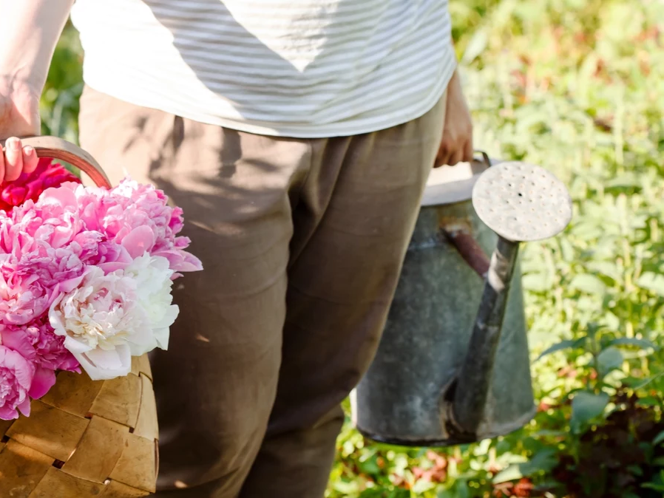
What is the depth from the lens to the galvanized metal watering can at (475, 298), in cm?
222.1
